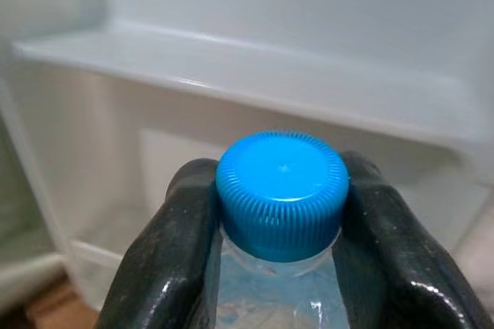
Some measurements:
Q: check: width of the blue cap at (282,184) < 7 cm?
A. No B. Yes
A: B.
